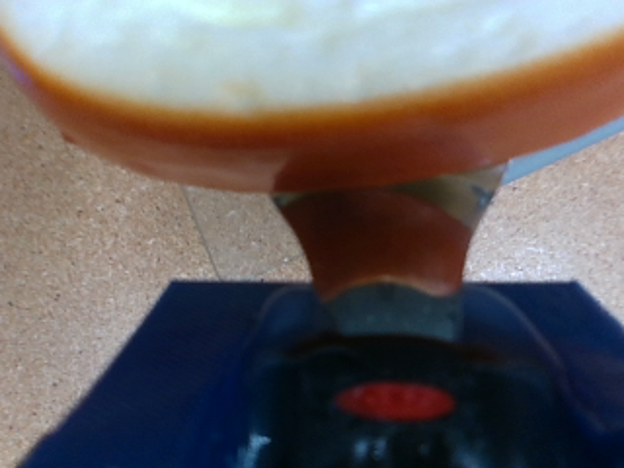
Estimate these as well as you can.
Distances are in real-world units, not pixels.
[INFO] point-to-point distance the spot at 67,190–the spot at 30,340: 76 millimetres
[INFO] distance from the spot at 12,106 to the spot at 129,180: 74 millimetres
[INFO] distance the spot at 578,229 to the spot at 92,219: 233 millimetres
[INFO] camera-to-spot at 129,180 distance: 297 millimetres
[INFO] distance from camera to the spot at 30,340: 295 millimetres
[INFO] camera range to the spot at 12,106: 307 millimetres
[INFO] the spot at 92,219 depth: 297 millimetres
